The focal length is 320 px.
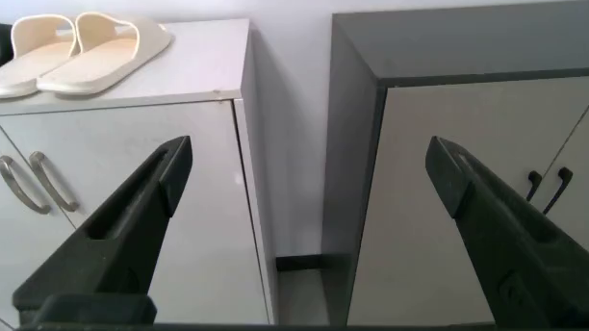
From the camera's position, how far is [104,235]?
0.08 metres

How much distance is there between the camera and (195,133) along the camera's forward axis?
17.04 inches

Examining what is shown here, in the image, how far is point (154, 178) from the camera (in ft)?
0.32

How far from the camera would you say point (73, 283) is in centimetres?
6.1

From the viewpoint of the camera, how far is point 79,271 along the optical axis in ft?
0.21

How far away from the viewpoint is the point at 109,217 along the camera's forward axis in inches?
3.18

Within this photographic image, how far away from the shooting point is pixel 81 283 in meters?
0.06
